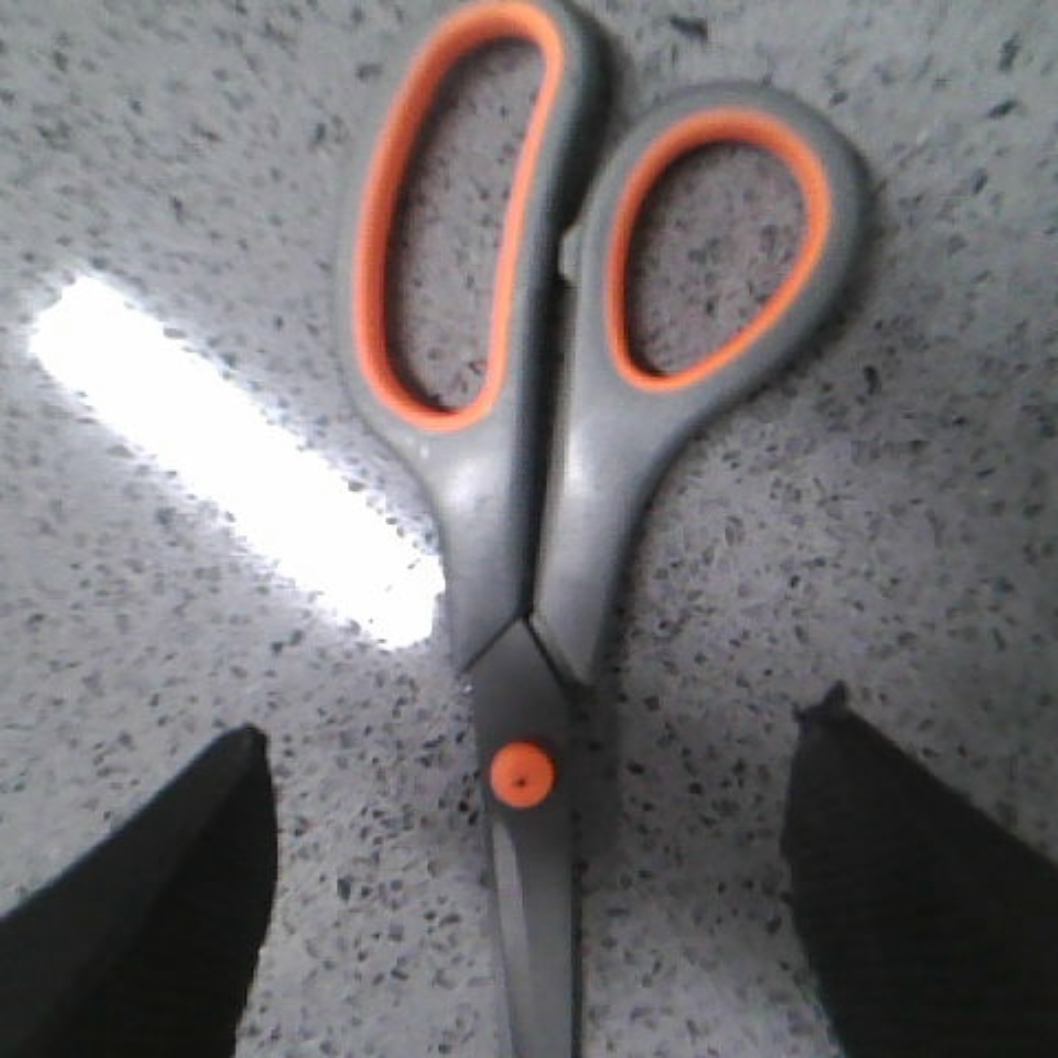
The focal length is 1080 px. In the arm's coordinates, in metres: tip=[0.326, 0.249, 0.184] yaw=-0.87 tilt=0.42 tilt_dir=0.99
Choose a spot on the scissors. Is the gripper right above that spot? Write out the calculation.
Scissors: pixel (541, 479)
Where the gripper would land: (583, 722)
Offset right in the image ≈ -0.005 m
Offset up in the image ≈ 0.038 m
Image right, in the arm's axes = (cos(yaw), sin(yaw)) = (cos(-0.87), sin(-0.87)) = (0.645, -0.764)
Image up, in the arm's axes = (-sin(yaw), cos(yaw)) = (0.764, 0.645)
Move = offset right × image right + offset up × image up = -0.005 × (0.645, -0.764) + 0.038 × (0.764, 0.645) = (0.026, 0.028) m
New position = tip + move = (0.326, 0.249) + (0.026, 0.028) = (0.352, 0.277) m
Distance to move = √(0.026² + 0.028²) = 0.038 m
Lined up (within 0.02 m)? 0.038 ≥ 0.02, so no
